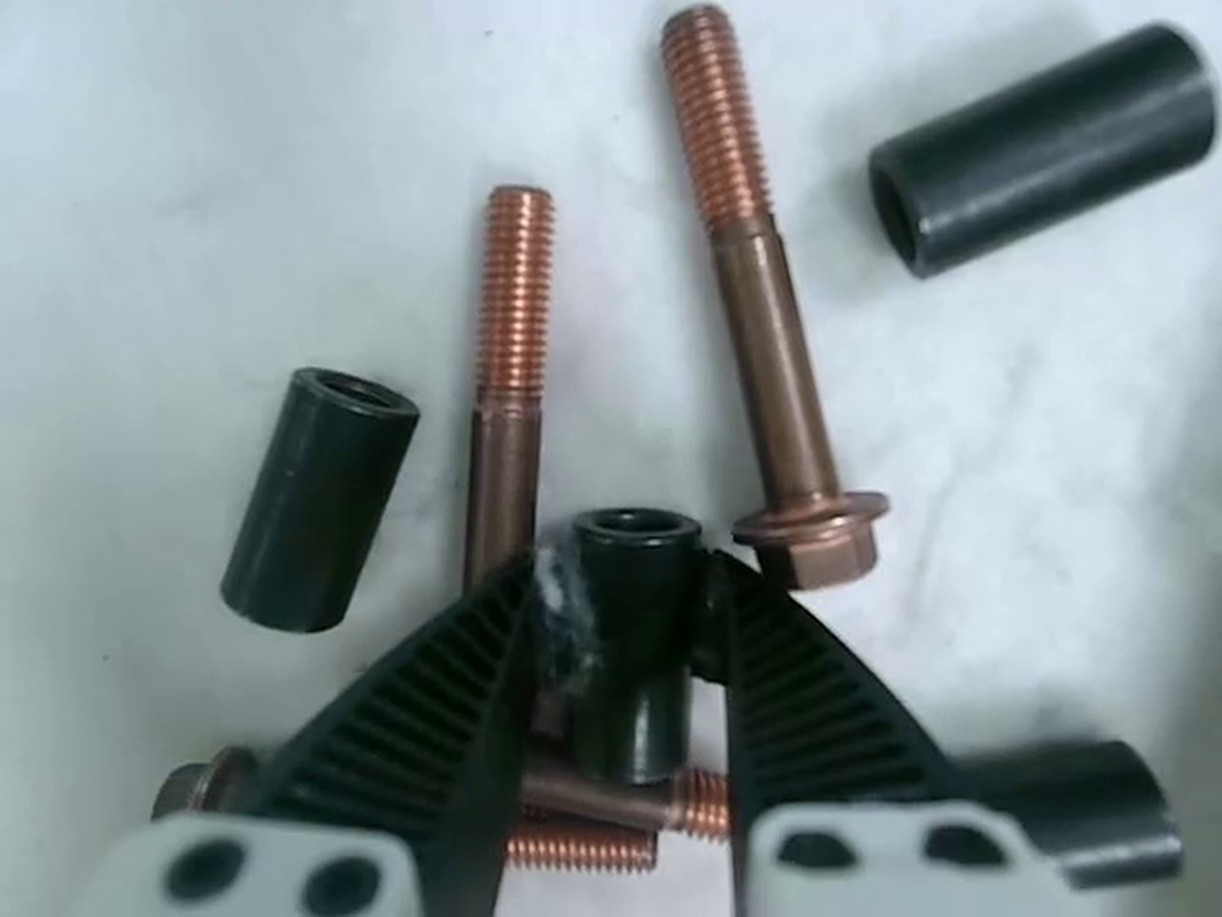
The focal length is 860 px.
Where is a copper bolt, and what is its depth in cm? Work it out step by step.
Pixel: (812, 539)
Edges: (668, 82), (831, 583)
Size in the image = sqrt((831 - 668)**2 + (583 - 82)**2) = 527 px
Real size ~ 7.5 cm
Distance = focal length * real size / size in the image = 860 * 7.5 / 527 = 12.2 cm
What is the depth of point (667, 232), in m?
0.13
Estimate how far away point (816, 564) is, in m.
0.12
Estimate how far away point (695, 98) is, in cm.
12.1
